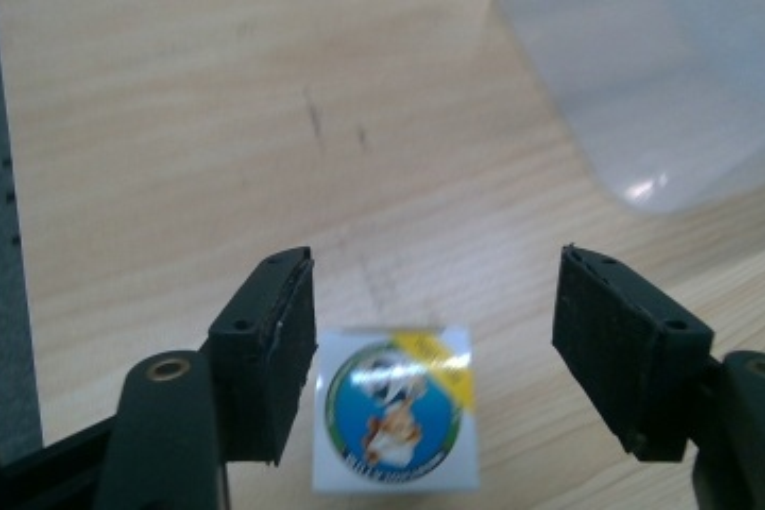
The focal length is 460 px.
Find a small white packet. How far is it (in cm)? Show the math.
Location: (394, 387)
Opposite edges: (316, 412), (473, 409)
Size in the image = √((473 − 316)² + (412 − 409)²) = 157 px
Actual size ≈ 4.4 cm
Distance from the camera = focal length × actual size / size in the image = 460 × 4.4 / 157 = 12.9 cm
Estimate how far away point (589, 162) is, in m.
0.228
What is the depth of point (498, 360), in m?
0.193
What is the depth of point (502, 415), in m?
0.186
